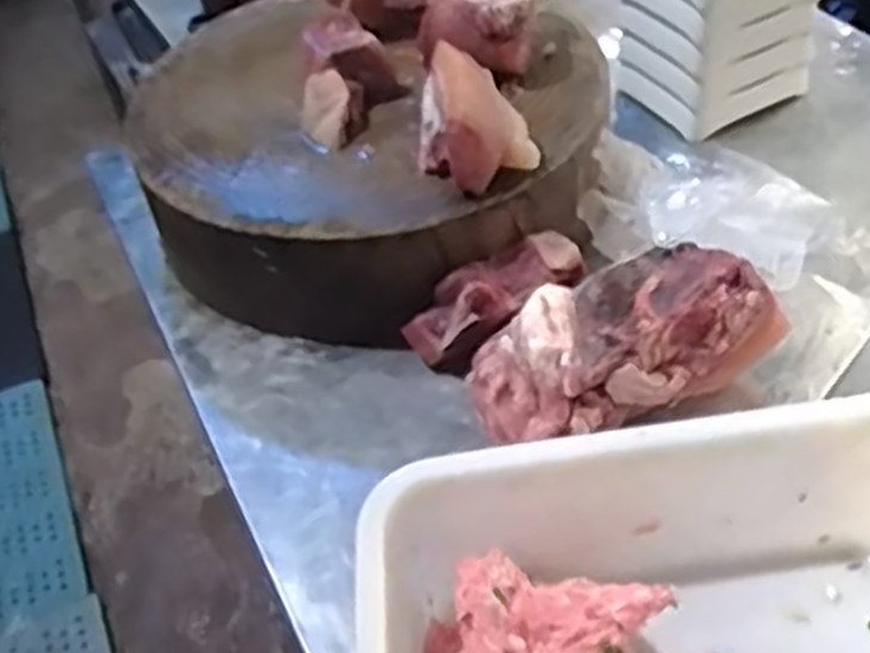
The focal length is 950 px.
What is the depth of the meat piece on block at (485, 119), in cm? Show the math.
Opposite edges: (469, 54), (470, 195)
Real size ≈ 10.6 cm
Apparent size = √((470 - 469)² + (195 - 54)²) = 141 px
Depth = focal length · real size / apparent size = 950 · 10.6 / 141 = 71.4 cm
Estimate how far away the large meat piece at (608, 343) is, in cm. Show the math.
Opposite edges: (468, 395), (774, 295)
Real size ≈ 22.1 cm
Apparent size = √((774 - 468)² + (395 - 295)²) = 322 px
Depth = focal length · real size / apparent size = 950 · 22.1 / 322 = 65.2 cm
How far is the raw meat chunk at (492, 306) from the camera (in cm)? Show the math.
Opposite edges: (416, 353), (566, 237)
Real size ≈ 14.0 cm
Apparent size = √((566 - 416)² + (353 - 237)²) = 190 px
Depth = focal length · real size / apparent size = 950 · 14.0 / 190 = 70.0 cm
